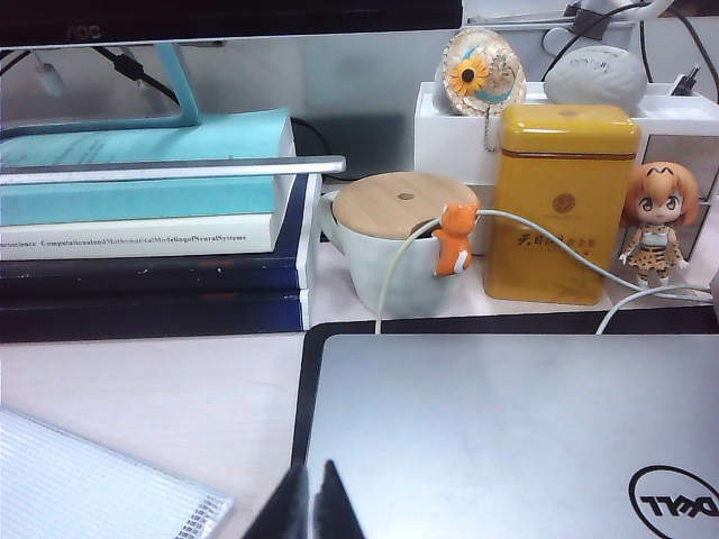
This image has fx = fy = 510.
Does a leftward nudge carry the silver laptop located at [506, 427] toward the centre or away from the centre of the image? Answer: toward the centre
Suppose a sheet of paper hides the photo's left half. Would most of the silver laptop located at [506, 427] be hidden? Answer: no
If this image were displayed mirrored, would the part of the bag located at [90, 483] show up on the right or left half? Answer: right
